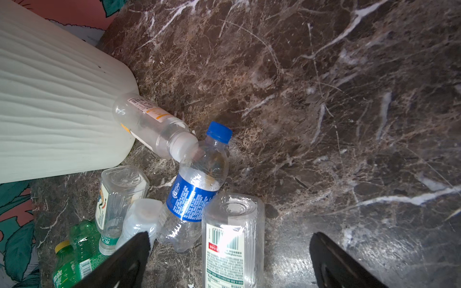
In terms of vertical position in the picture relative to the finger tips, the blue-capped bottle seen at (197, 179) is further up.
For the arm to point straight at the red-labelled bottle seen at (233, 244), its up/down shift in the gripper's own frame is 2 inches down.
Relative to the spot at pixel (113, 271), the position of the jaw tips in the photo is higher.
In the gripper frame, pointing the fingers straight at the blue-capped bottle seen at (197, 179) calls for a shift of 1 inch left and 1 inch down.
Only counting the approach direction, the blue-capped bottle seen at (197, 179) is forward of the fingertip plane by 4 inches.
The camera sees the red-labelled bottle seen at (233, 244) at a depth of 6 inches.
